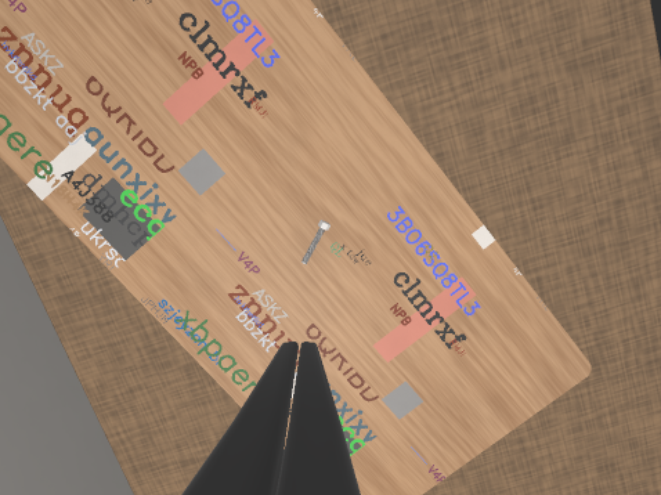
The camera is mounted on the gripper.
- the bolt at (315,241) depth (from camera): 36.2 cm.
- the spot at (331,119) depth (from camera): 34.9 cm.
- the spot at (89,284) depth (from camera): 37.2 cm.
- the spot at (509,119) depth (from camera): 35.1 cm.
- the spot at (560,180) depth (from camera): 36.1 cm.
